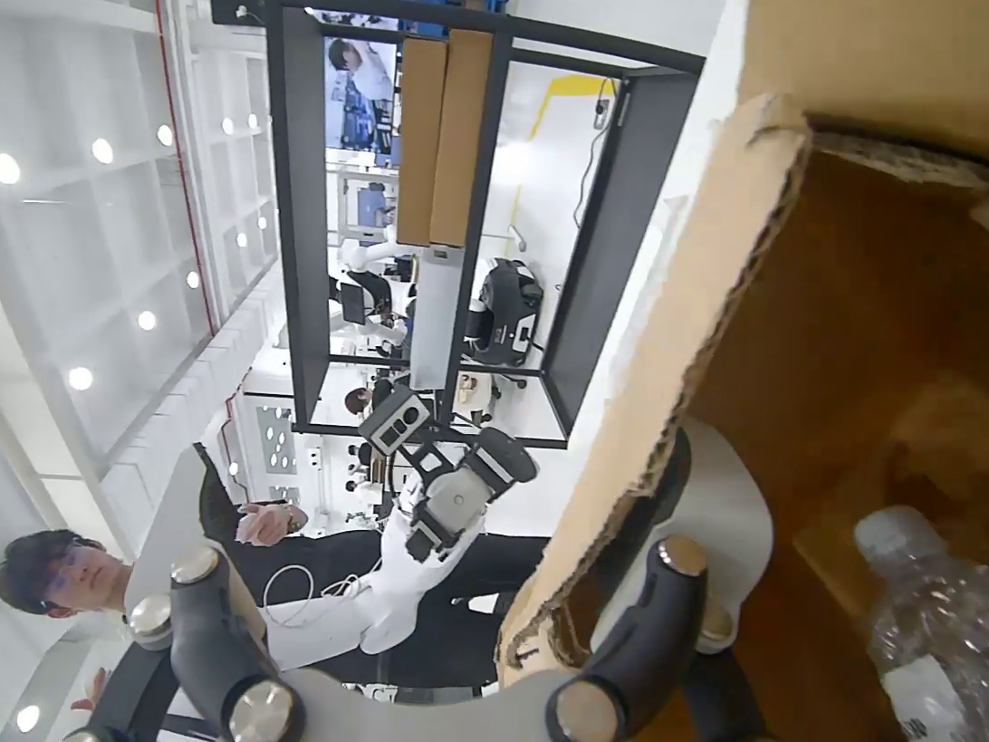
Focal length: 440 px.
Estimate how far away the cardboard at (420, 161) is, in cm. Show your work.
True size ~ 30.1 cm
Opposite edges: (418, 244), (425, 39)
Size in the image = sqrt((425 - 418)**2 + (244 - 39)**2) = 205 px
Distance from the camera = focal length * true size / size in the image = 440 * 30.1 / 205 = 64.6 cm
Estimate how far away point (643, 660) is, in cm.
6.5
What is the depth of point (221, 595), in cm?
7.9
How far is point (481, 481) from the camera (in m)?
0.40
